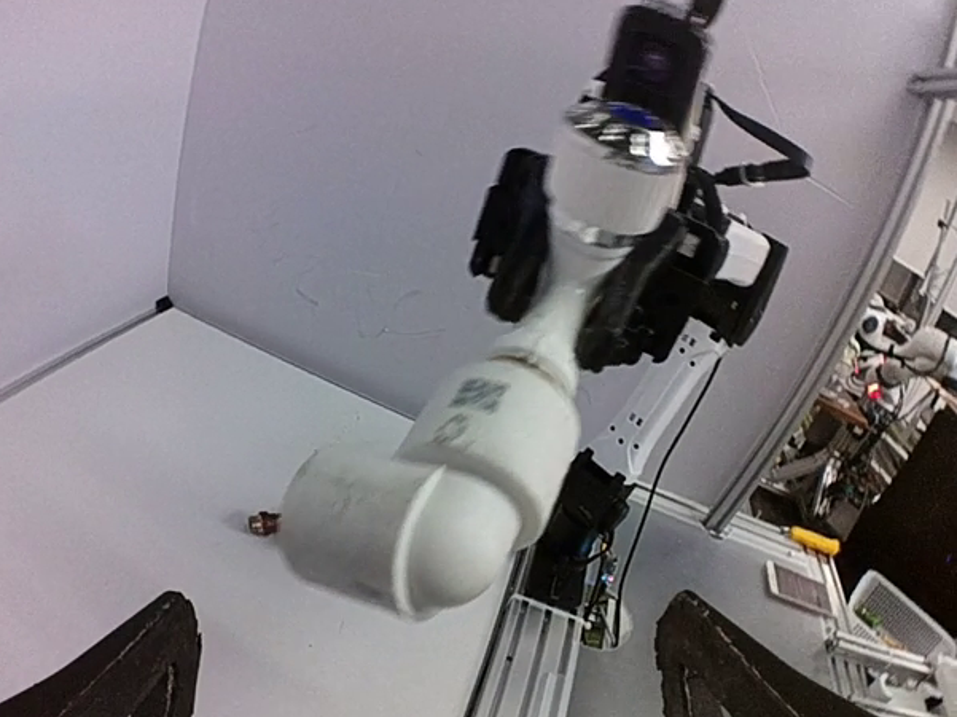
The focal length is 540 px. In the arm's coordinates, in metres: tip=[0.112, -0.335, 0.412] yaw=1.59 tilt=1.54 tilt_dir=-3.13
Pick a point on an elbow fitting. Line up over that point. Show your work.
Elbow fitting: at (417, 521)
Going straight down, the gripper lands at: (435, 625)
Offset right in the picture: about -0.008 m
Offset up in the picture: about 0.011 m
Picture right, in the arm's axes = (cos(yaw), sin(yaw)) = (cos(1.59), sin(1.59)) = (-0.019, 1.000)
Picture up, in the arm's axes = (-sin(yaw), cos(yaw)) = (-1.000, -0.019)
Move = offset right * picture right + offset up * picture up = -0.008 * (-0.019, 1.000) + 0.011 * (-1.000, -0.019) = (-0.011, -0.008) m
New position = tip + move = (0.112, -0.335) + (-0.011, -0.008) = (0.101, -0.343) m
Distance to move = sqrt((-0.011)^2 + (-0.008)^2) = 0.014 m
Lined up before the move (within 0.02 m)? 0.014 < 0.02, so yes
